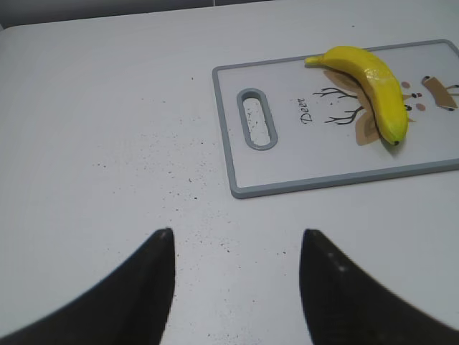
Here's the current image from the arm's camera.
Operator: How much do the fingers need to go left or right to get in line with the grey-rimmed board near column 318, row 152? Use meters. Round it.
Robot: 0.10 meters to the right or so.
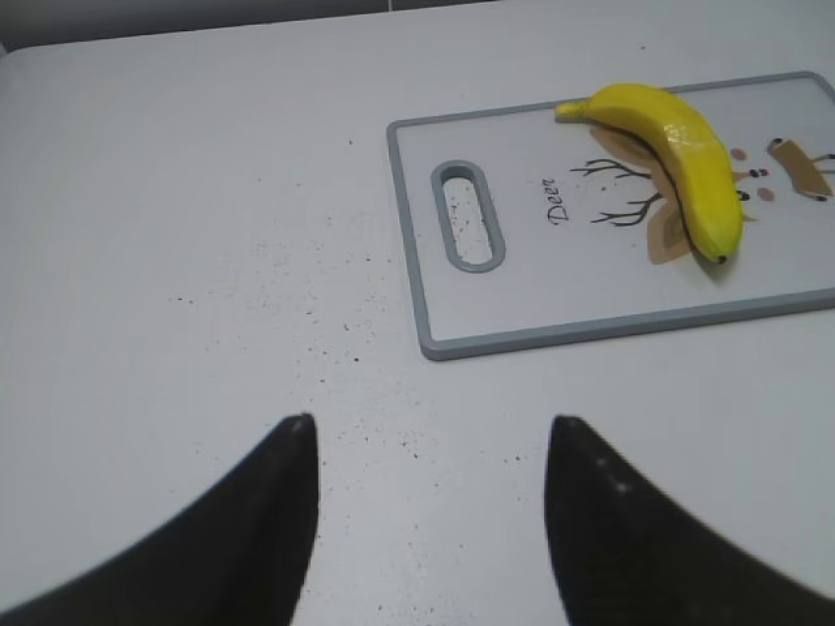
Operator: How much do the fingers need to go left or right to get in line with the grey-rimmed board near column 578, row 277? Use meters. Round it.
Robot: 0.10 meters to the right or so.
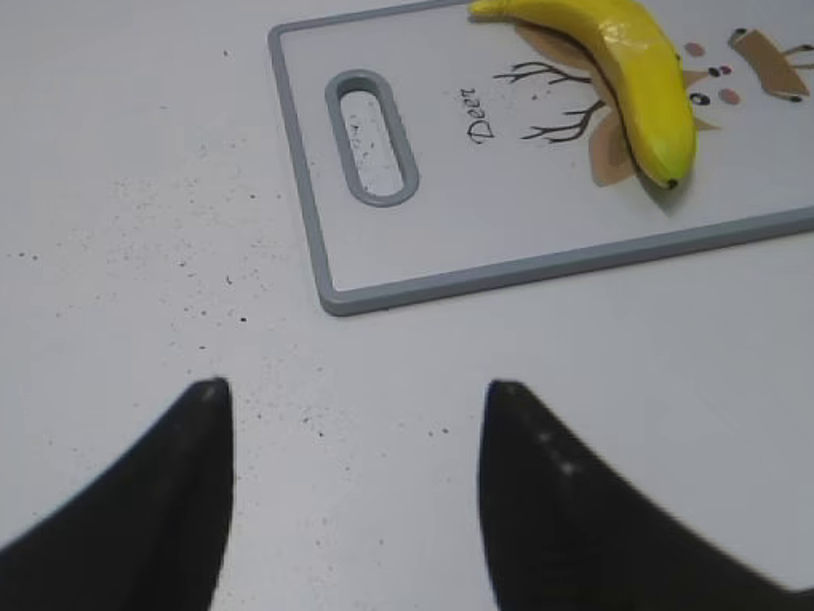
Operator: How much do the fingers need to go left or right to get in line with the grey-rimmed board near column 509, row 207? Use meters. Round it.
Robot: 0.09 meters to the right or so.
